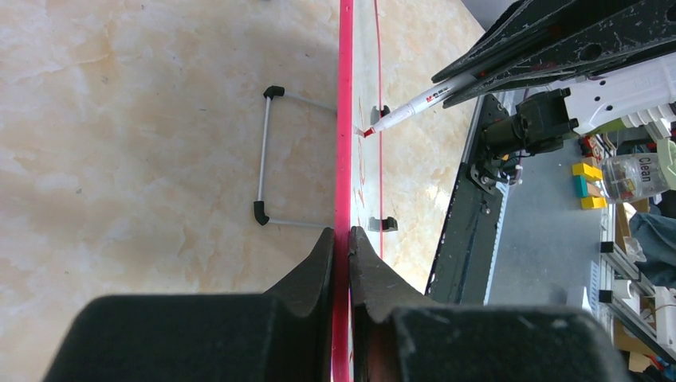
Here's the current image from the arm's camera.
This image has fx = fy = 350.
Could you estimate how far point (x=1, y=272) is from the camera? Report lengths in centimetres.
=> 24.3 centimeters.
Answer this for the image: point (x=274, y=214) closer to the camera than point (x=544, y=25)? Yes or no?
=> No.
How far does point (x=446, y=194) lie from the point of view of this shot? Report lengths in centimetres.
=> 54.4 centimeters.
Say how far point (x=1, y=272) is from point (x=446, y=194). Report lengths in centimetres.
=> 50.8 centimeters.
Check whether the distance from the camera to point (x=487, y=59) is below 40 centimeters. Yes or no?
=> Yes.
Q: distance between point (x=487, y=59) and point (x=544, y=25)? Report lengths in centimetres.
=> 3.1 centimeters.
